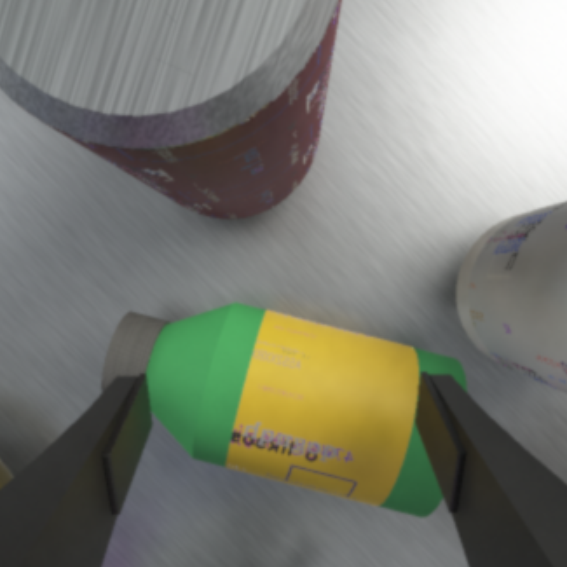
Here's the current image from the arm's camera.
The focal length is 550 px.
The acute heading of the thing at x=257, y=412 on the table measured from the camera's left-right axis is 14 degrees.
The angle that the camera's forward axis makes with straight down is 2 degrees.
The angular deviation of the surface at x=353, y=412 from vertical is 76 degrees.
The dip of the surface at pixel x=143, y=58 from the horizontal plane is 0 degrees.
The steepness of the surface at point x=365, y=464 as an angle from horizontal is 17 degrees.
